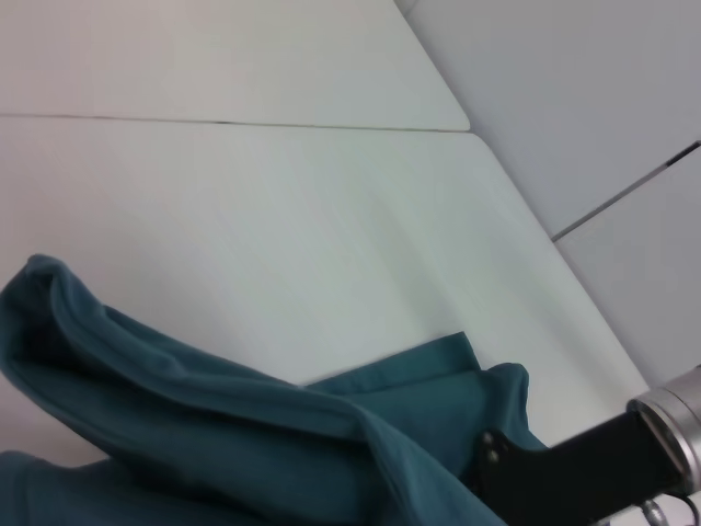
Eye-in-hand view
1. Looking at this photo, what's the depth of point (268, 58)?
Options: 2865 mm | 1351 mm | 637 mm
637 mm
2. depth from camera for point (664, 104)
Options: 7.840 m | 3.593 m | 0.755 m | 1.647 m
0.755 m
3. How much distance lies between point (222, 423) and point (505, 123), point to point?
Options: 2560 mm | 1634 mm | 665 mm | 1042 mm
665 mm
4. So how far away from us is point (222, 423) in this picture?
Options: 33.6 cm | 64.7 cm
33.6 cm
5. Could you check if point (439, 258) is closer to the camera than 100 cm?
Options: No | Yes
Yes
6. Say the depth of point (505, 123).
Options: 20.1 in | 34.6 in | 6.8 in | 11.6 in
34.6 in
